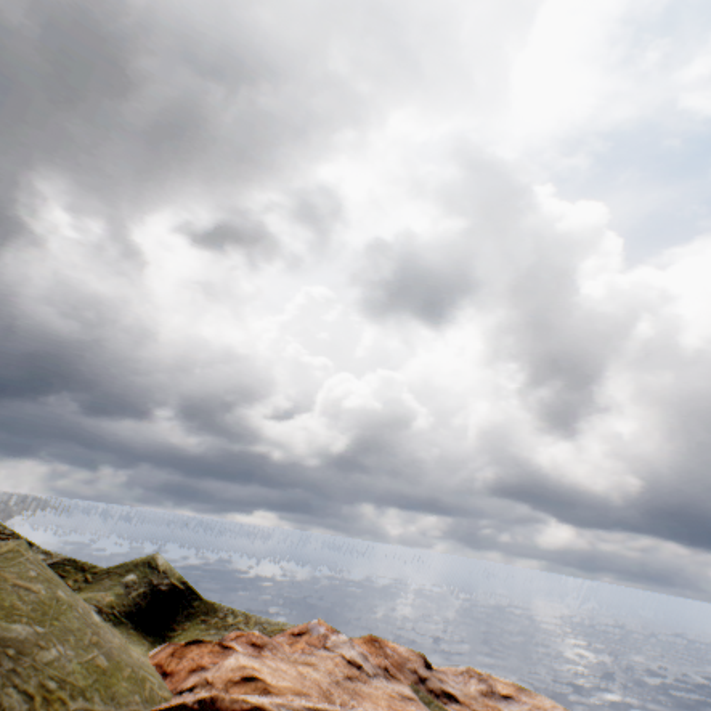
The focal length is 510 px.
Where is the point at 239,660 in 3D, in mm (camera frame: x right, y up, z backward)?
(-5518, -14461, -25948)

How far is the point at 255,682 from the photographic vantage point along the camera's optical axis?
2405cm

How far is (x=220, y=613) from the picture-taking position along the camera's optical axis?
40469 mm

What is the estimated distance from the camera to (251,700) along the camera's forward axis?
22211 millimetres

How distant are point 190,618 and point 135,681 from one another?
721 inches

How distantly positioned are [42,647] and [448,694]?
1168 inches

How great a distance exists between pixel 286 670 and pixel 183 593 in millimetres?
16807

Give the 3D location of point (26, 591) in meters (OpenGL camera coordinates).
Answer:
(-13.44, -9.52, -21.98)

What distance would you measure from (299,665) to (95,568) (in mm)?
23414

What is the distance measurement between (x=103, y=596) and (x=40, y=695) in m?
21.7

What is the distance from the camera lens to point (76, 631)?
861 inches

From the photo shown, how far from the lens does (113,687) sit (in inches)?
827

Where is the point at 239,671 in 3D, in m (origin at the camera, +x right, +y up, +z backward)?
(-5.24, -14.24, -24.67)

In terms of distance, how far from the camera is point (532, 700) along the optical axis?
44322 millimetres

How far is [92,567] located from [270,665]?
2405 centimetres

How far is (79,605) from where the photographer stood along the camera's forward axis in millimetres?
24068

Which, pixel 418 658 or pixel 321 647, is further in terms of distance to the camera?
pixel 418 658

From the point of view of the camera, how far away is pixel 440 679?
131ft

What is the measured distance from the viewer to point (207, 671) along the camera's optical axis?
82.8ft
